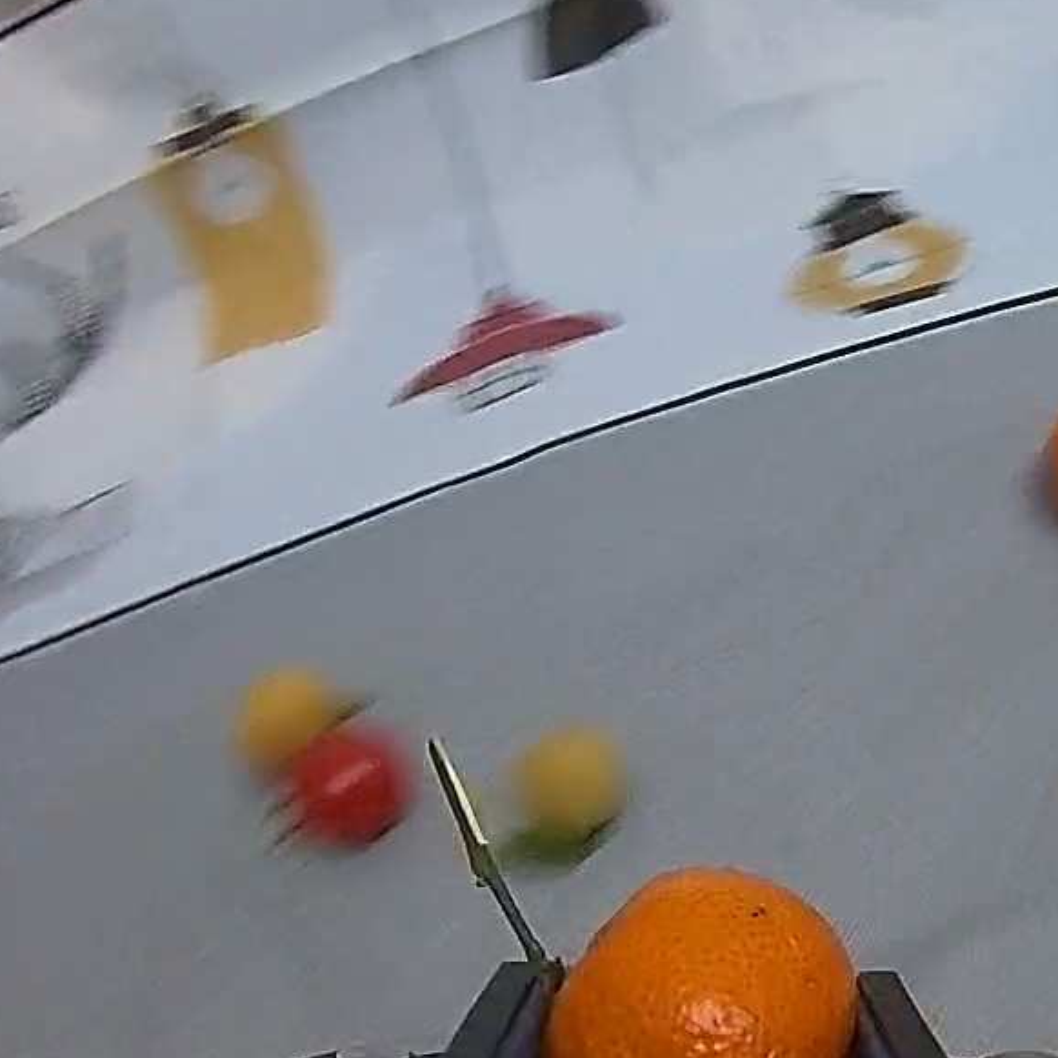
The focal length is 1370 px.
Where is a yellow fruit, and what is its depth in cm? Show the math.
Position in the image: (295, 706)
Opposite edges: (239, 752), (325, 676)
Apparent size = √((325 - 239)² + (752 - 676)²) = 115 px
Actual size ≈ 3.2 cm
Distance = focal length × actual size / apparent size = 1370 × 3.2 / 115 = 38.1 cm
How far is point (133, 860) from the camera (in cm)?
36.9
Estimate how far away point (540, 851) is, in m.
0.33
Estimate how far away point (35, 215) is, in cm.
51.1
